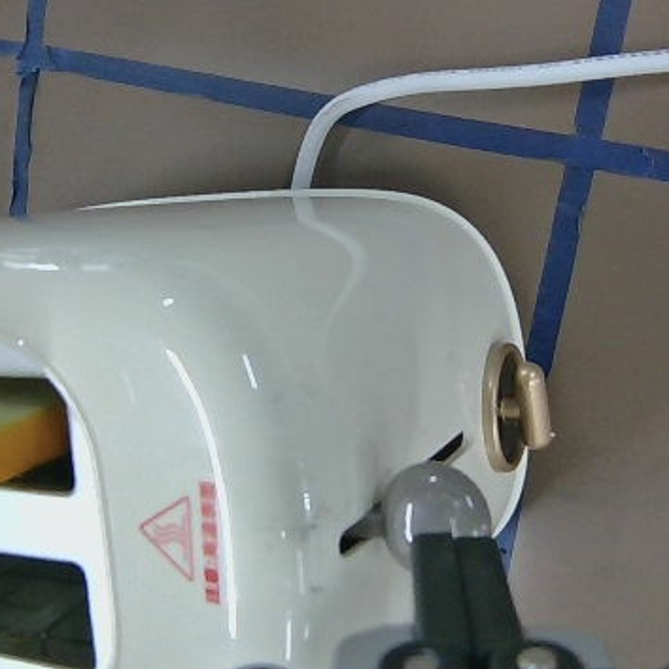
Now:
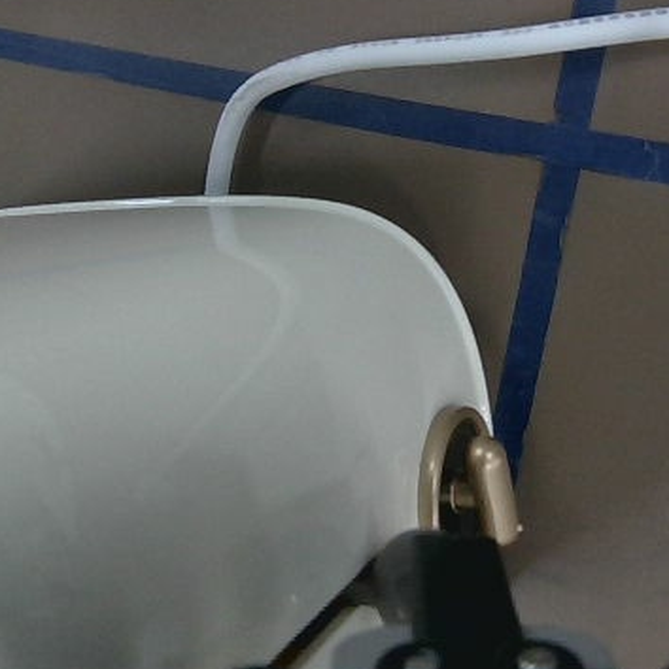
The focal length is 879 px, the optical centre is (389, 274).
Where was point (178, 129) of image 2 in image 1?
[266, 139]
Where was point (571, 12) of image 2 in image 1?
[589, 51]
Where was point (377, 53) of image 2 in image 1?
[436, 80]
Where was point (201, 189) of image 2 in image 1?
[288, 185]
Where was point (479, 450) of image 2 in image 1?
[523, 371]
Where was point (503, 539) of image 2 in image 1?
[540, 443]
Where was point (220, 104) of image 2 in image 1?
[305, 120]
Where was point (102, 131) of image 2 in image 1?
[199, 141]
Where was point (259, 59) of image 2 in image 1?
[339, 84]
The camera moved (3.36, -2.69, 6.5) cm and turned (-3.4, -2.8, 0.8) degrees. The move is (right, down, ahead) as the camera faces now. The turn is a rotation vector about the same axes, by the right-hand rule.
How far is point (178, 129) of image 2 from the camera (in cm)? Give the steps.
In image 1: (266, 139)
Lens distortion: small
With the camera's turn undone = (266, 139) rotated by (3.4, 2.8, -0.8) degrees = (306, 87)
Disparity in x = 306 - 178 = 128 px
Pixels from centre = 306 - 389 = -83 px
Depth = (focal length · move right - pixels from centre · move ahead) / disparity = (879 · 3.36 - (-83) · 6.5) / 128 = (2953.44 - (-539.5)) / 128 = 3492.94 / 128 = 27.3 cm
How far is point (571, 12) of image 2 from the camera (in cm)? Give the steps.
In image 1: (589, 51)
Lens distortion: small
With the camera's turn undone = (589, 51) rotated by (3.4, 2.8, -0.8) degrees = (635, -12)
Disparity in x = 635 - 571 = 64 px
Pixels from centre = 635 - 389 = 246 px
Depth = (focal length · move right - pixels from centre · move ahead) / disparity = (879 · 3.36 - 246 · 6.5) / 64 = (2953.44 - 1599) / 64 = 1354.44 / 64 = 21.2 cm
